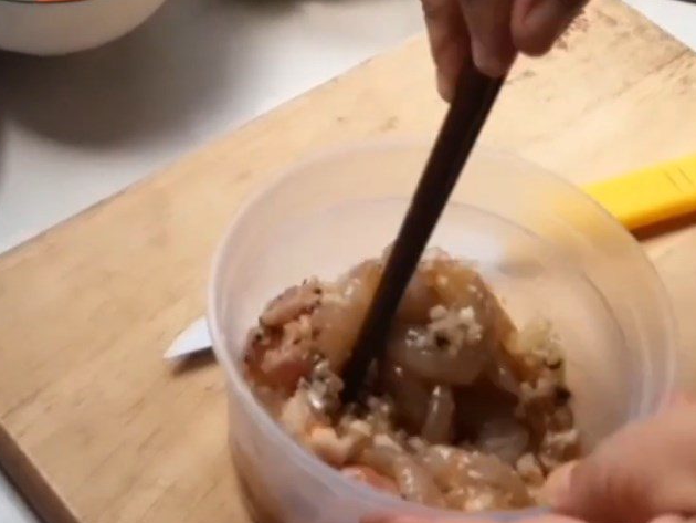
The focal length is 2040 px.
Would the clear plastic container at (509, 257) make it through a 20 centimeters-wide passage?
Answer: Yes.
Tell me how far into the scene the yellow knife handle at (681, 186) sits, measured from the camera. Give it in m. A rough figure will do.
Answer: Maybe 0.72 meters.
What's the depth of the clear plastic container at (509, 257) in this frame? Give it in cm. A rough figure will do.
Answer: I'd say 69 centimeters.
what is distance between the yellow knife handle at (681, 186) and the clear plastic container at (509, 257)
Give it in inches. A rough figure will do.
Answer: Around 3 inches, point to point.
